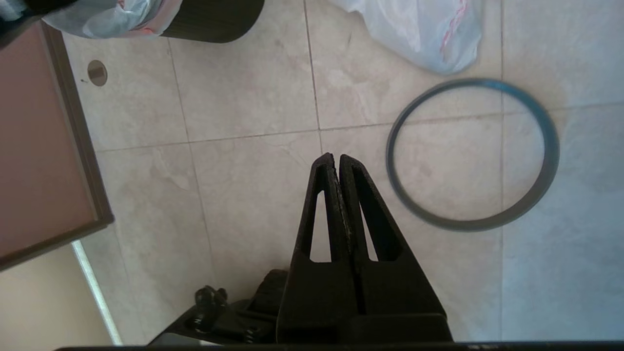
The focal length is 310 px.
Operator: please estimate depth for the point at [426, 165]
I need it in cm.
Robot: approximately 54.1 cm
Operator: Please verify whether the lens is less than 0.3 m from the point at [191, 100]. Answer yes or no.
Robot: no
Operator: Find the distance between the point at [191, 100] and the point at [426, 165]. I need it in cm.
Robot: approximately 48.8 cm
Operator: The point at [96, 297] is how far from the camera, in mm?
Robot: approximately 924 mm
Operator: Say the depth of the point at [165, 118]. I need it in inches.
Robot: approximately 27.3 in
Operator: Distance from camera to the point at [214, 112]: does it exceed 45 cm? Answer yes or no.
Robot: yes
